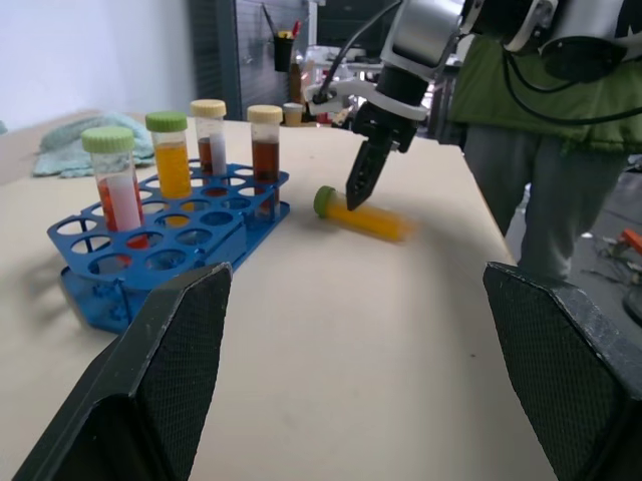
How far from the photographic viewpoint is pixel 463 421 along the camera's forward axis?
219mm

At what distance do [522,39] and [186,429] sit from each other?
42.2cm

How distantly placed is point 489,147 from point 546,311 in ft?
3.35

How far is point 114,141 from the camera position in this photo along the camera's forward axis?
0.27 metres

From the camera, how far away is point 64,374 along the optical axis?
0.772ft

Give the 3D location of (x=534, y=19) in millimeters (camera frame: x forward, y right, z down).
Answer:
(347, 188, -198)

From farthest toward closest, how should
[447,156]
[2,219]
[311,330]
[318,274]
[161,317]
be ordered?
[447,156] > [2,219] > [318,274] > [311,330] > [161,317]

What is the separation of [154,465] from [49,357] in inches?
9.37

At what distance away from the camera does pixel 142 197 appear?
0.39 metres

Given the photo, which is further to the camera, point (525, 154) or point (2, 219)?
point (525, 154)

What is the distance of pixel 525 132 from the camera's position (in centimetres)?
94.1

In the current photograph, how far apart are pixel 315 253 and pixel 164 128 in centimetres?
17.2

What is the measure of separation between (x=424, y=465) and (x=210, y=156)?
0.34 m

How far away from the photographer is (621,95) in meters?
0.83

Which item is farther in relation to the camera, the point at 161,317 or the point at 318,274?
the point at 318,274

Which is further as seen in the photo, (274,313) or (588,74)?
(588,74)

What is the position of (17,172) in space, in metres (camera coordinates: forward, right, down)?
(0.529, -0.413, -0.094)

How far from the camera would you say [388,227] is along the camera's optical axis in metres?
0.41

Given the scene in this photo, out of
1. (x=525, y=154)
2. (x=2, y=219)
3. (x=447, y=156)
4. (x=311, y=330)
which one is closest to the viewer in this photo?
(x=311, y=330)

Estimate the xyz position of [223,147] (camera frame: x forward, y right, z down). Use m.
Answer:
(0.420, -0.105, -0.101)

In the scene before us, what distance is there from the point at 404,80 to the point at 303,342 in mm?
253

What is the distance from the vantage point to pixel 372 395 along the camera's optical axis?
0.23 metres

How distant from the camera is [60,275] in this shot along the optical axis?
0.32m
